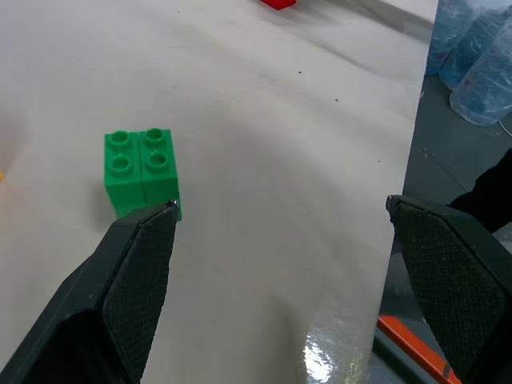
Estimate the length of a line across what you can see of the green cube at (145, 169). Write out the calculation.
Physical span ≈ 3.0 cm
Edges: (104, 176), (175, 165)
Span in the image = sqrt((175 - 104)^2 + (176 - 165)^2) = 72 px
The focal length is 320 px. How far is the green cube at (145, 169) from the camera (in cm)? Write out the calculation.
Distance = focal length * physical span / span in the image = 320 * 3.0 / 72 = 13.3 cm
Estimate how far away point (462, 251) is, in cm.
6.8
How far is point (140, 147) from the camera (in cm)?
14.6
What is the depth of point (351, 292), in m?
0.157
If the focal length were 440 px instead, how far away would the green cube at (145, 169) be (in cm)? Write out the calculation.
Distance = focal length * physical span / span in the image = 440 * 3.0 / 72 = 18.3 cm
